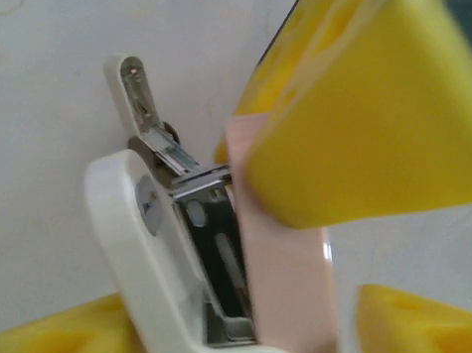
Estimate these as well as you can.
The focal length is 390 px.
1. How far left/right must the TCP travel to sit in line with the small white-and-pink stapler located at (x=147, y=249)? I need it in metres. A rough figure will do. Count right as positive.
-0.02
